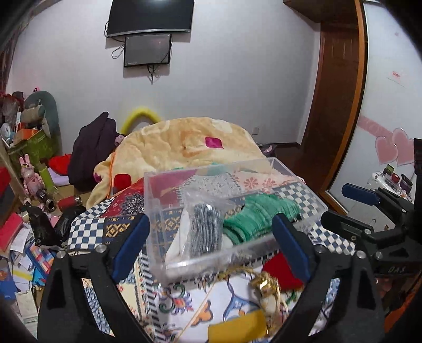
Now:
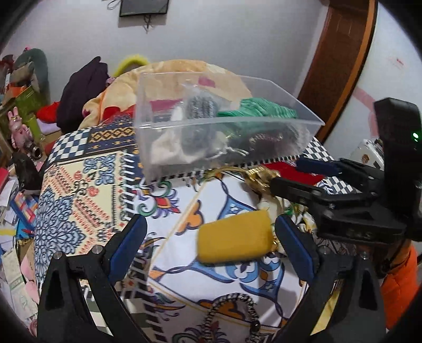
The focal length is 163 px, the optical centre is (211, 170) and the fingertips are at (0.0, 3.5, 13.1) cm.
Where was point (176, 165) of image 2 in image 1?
[188, 274]
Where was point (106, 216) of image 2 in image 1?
[133, 310]
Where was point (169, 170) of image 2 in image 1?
[182, 278]
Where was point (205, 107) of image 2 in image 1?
[209, 224]
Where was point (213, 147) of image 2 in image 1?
[220, 256]
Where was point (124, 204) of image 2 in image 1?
[146, 302]
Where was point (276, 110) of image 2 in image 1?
[279, 212]
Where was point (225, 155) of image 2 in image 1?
[231, 262]
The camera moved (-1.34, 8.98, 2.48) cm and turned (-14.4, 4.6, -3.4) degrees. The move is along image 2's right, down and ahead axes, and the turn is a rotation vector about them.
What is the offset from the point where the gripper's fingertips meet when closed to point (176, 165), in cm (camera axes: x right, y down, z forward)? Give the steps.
In image 1: (188, 274)
Lens distortion: too large to triangulate
Depth ≈ 17.2 cm
Right of the camera = (x - centre x) × depth / focal length = (176 - 211) × 17.2 / 163 = -3.7 cm
Down from the camera = (y - centre y) × depth / focal length = (165 - 170) × 17.2 / 163 = -0.5 cm
Offset = (right, down, depth) - fingertips = (-3.7, -0.5, 17.2) - (0.0, 3.5, 13.1) = (-3.7, -4.0, 4.1) cm
Would the fingertips close on that exact spot? no
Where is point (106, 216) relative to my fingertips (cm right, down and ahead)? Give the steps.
In image 1: (133, 310)
Lens distortion: too large to triangulate
Depth ≈ 13.8 cm
Right of the camera ≈ -10.9 cm
Down from the camera ≈ 4.8 cm
Offset = (right, down, depth) - fingertips = (-10.9, 4.8, 13.8) - (0.0, 3.5, 13.1) = (-10.9, 1.3, 0.7) cm
Would the fingertips close on that exact spot? no
